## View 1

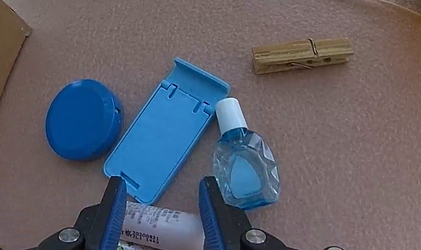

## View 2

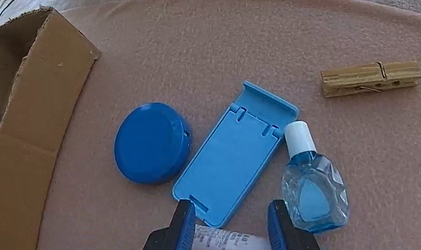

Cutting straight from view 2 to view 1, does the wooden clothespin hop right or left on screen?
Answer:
left
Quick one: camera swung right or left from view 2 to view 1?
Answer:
right
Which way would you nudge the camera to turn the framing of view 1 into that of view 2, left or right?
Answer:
left
